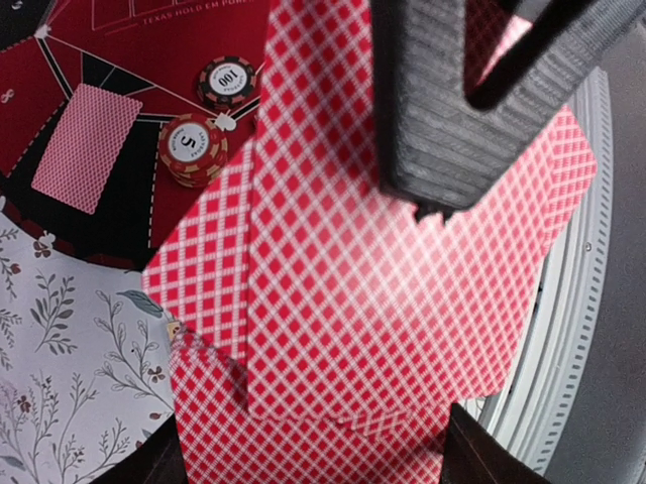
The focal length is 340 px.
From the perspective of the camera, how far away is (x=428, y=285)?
0.064 m

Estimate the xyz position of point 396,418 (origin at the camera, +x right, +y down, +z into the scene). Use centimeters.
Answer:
(1.7, 4.0, 6.7)

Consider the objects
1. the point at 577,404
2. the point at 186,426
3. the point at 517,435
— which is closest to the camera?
the point at 186,426

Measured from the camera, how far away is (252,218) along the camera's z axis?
0.055 meters

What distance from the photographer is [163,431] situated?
6.4 cm

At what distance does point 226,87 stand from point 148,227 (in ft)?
0.357

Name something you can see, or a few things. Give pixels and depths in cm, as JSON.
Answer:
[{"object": "deck", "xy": [389, 292], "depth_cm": 6.2}, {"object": "single card", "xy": [86, 148], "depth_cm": 20.1}]

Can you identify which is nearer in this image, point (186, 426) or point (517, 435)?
point (186, 426)

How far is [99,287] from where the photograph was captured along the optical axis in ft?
0.659

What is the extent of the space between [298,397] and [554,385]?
0.347m

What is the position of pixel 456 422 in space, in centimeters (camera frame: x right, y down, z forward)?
(3.2, 4.3, 6.8)

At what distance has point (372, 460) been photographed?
2.66 inches

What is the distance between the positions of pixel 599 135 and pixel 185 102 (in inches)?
17.87

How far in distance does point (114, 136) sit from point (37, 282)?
121mm

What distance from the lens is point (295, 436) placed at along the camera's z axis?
0.209 ft

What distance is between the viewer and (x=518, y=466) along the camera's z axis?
0.168ft

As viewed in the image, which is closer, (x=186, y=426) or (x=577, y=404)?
(x=186, y=426)

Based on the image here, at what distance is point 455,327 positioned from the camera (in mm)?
67
